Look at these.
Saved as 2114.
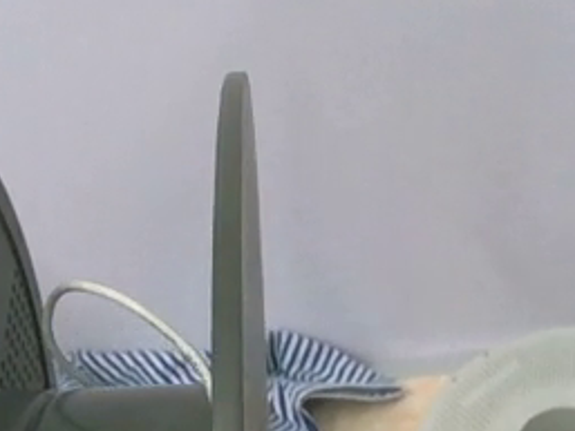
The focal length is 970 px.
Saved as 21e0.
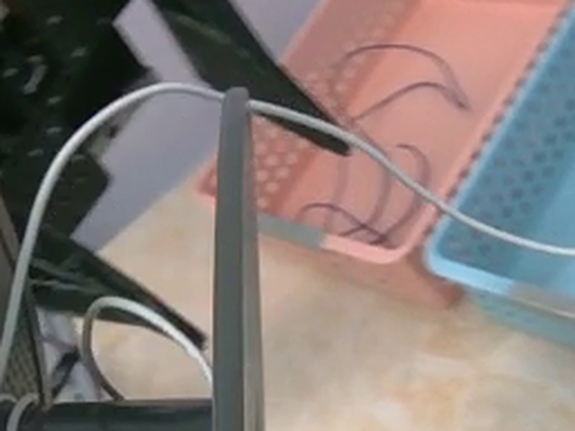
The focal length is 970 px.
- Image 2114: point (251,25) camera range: 26.5 in
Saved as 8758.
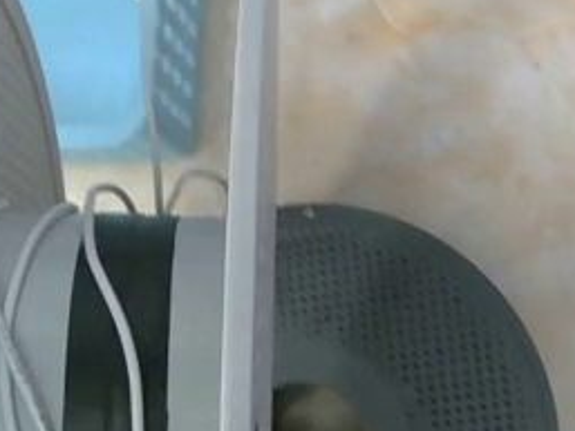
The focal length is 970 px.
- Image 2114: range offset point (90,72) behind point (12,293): 20.1 in
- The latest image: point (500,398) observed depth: 14.2 in
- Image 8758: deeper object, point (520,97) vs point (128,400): point (520,97)
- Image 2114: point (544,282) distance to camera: 30.4 in
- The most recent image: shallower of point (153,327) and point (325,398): point (153,327)
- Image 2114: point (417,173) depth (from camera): 28.6 in
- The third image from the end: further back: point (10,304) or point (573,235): point (573,235)
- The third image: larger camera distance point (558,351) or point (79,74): point (79,74)
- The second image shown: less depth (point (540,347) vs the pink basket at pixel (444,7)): point (540,347)
